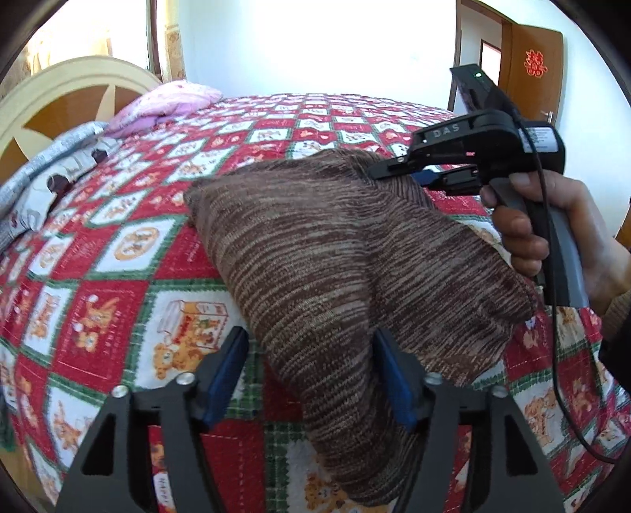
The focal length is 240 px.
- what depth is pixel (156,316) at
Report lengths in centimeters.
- 13.9cm, roughly.
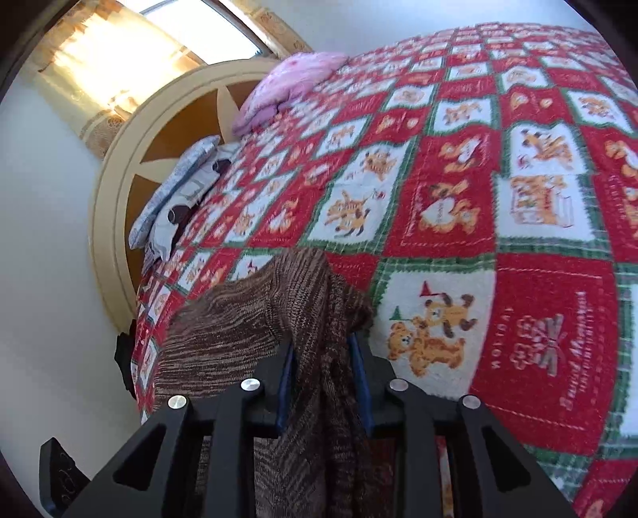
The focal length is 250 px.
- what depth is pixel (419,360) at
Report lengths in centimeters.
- 11.9cm, roughly.
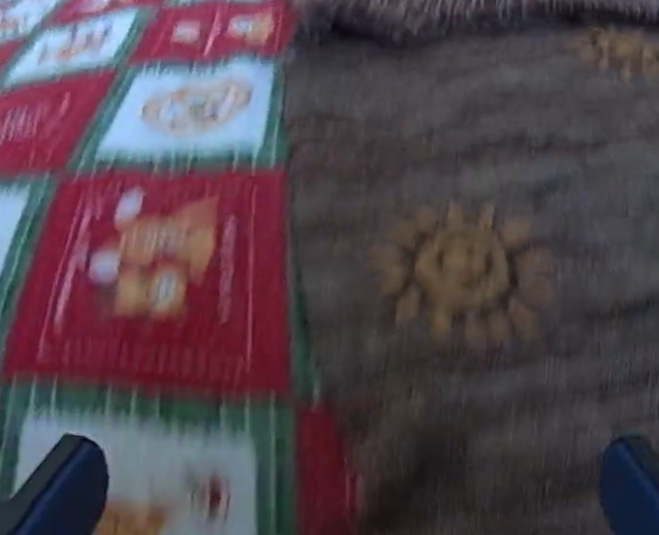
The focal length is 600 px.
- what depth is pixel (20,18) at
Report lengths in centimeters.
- 39.4cm, roughly.
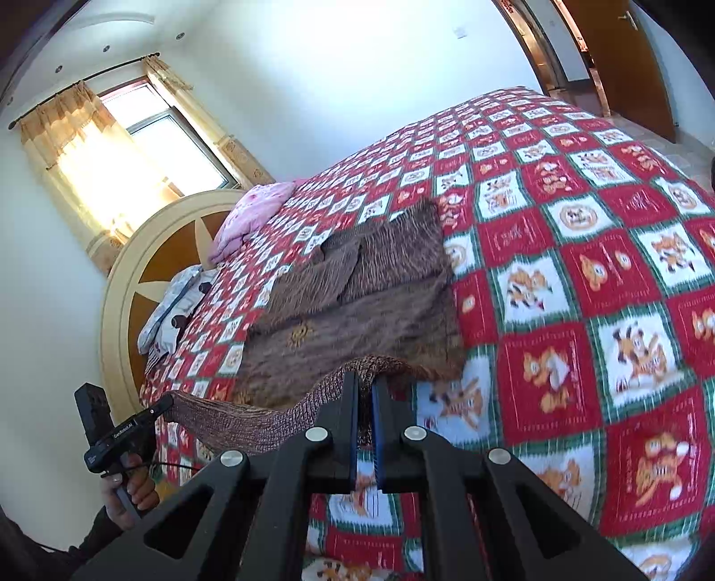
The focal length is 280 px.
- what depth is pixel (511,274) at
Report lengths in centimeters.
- 25.8cm, roughly.
